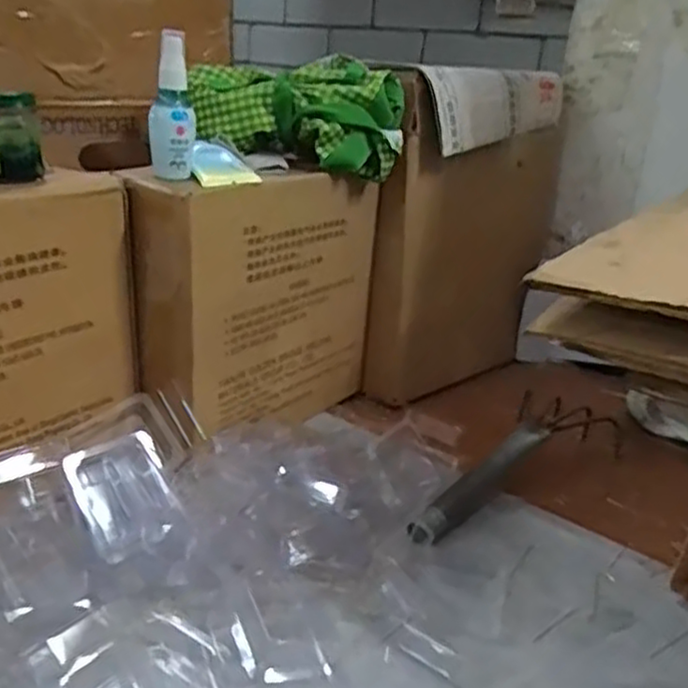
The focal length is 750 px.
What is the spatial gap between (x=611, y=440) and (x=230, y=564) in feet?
1.545

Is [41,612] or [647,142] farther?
[647,142]

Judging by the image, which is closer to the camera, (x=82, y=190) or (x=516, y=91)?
(x=82, y=190)

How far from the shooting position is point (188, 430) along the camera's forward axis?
69.4 centimetres

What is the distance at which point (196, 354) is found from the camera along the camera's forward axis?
0.665m

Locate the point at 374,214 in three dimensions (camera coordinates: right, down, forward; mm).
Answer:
(34, -143, 823)

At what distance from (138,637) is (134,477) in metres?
0.131

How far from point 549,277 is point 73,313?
0.388m

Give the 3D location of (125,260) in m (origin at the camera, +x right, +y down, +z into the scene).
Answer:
(-0.194, -0.074, 0.659)

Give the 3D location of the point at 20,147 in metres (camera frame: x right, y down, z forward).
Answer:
(-0.261, -0.158, 0.601)

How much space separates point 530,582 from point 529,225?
1.899 ft

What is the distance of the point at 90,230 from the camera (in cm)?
62.0

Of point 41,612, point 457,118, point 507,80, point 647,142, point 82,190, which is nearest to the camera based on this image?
point 41,612

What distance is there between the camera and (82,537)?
595 mm

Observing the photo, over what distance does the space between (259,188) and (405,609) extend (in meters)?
0.381

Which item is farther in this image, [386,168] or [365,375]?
[365,375]

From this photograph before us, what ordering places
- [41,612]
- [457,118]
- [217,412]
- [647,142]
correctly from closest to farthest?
[41,612] < [217,412] < [457,118] < [647,142]

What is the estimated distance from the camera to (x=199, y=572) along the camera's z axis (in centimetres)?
56.5

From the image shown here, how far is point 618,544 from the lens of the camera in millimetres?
675

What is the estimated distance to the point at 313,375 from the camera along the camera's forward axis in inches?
32.57

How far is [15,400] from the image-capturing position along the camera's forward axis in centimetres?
60.7

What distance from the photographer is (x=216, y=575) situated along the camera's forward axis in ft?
1.866

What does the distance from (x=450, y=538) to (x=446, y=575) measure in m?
0.050
